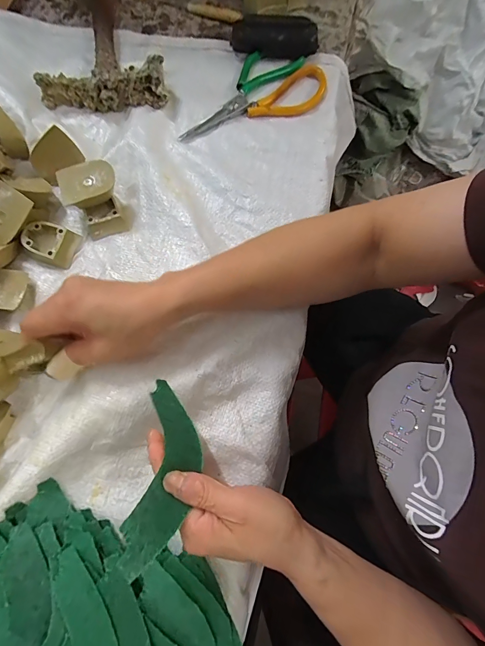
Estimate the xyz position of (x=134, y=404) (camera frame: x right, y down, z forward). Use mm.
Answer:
(-92, 70, 280)

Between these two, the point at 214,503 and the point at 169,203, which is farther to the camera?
the point at 169,203

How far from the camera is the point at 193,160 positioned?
38.3cm

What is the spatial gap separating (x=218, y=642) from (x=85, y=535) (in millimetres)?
125

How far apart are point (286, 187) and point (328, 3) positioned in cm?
31.8

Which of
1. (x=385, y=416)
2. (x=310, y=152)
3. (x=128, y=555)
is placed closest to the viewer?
(x=128, y=555)

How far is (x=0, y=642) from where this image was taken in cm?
23.1

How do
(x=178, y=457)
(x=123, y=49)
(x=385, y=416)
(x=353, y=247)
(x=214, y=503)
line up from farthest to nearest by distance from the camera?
1. (x=123, y=49)
2. (x=385, y=416)
3. (x=353, y=247)
4. (x=178, y=457)
5. (x=214, y=503)

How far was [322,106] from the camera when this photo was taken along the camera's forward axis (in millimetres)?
417

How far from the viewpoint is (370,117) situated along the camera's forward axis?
0.783m

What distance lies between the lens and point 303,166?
38.7 cm

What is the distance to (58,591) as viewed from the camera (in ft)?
0.781

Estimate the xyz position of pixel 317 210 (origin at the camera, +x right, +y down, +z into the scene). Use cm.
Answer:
(8.3, -12.6, 37.3)

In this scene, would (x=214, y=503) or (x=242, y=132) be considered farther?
(x=242, y=132)

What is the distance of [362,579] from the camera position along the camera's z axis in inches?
9.51

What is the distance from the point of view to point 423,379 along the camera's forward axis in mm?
302

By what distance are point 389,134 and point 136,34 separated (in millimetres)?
643

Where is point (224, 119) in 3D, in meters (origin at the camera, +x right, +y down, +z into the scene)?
(-0.022, -0.246, 0.404)

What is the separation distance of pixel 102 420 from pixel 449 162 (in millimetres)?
1147

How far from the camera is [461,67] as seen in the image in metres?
0.853

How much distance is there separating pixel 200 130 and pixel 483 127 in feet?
3.194

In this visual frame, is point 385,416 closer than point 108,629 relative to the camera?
No

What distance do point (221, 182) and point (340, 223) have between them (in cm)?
16.2
